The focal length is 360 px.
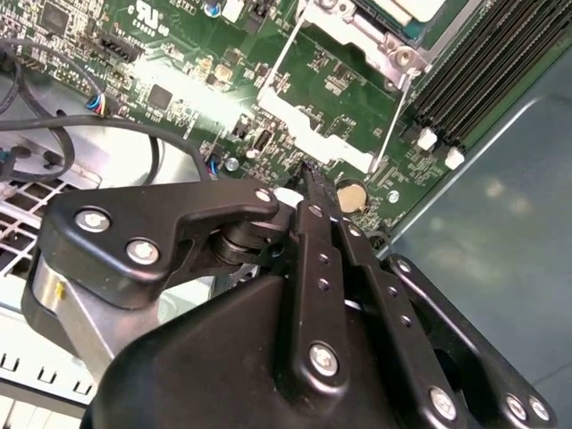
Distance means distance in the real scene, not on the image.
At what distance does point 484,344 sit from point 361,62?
0.464 feet

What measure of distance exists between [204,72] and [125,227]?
133 mm

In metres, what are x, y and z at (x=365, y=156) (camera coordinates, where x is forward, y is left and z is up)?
(0.161, -0.037, 0.025)

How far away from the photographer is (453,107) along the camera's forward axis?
7.46 inches

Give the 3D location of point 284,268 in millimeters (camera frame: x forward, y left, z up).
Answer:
(103, 0, -16)

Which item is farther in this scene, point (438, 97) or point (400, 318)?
point (438, 97)

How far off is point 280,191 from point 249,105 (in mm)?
71

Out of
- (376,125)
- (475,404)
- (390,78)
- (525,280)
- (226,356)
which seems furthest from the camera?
(376,125)

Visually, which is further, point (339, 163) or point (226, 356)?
point (339, 163)

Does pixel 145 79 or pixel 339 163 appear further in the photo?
pixel 339 163

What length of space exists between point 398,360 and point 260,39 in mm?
159

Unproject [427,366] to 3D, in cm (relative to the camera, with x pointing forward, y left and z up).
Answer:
(7.5, -3.1, -3.3)

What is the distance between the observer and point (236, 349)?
0.218ft

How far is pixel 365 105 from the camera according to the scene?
0.632 ft

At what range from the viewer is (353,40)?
16.6 cm

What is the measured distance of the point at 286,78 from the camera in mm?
186

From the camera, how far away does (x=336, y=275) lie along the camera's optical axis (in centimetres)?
9.3

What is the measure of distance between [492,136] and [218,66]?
15.4 centimetres

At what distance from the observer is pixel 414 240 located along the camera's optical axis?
0.214 metres

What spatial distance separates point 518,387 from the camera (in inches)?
3.52

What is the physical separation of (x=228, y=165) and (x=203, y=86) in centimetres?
4.7

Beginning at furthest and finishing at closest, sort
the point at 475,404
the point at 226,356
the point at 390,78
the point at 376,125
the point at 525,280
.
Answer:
the point at 376,125 > the point at 390,78 > the point at 525,280 > the point at 475,404 > the point at 226,356

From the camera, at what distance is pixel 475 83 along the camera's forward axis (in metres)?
0.183
